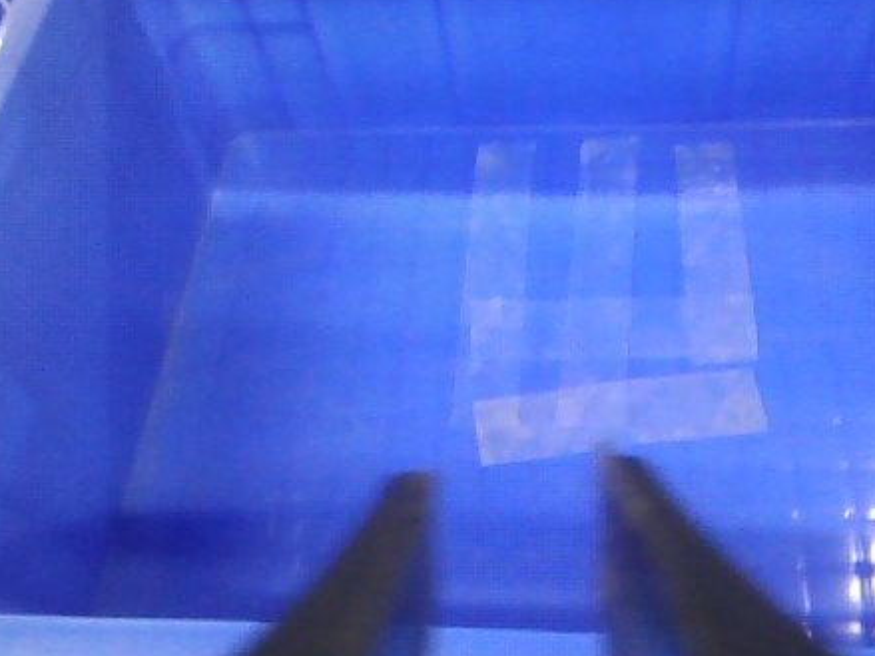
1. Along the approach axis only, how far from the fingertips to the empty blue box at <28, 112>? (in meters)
0.254 meters.
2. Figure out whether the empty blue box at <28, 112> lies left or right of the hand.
Left.
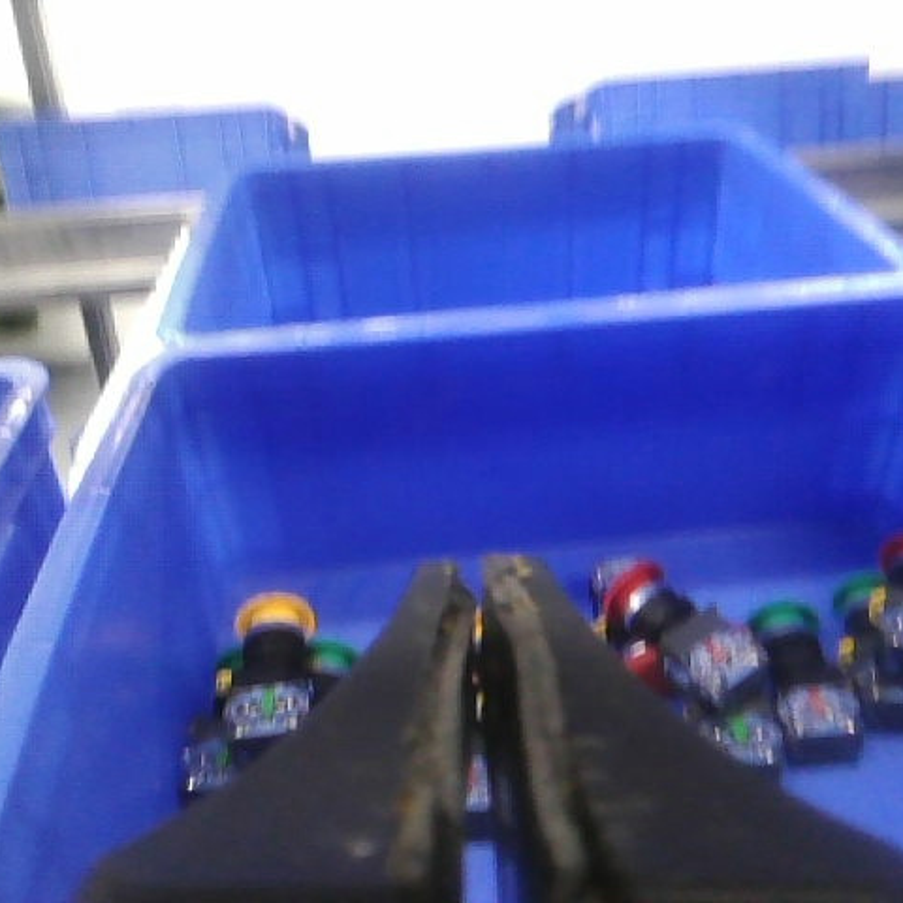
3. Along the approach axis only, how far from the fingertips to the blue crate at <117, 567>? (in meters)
0.229 meters.
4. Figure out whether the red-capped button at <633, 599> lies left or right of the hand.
Right.
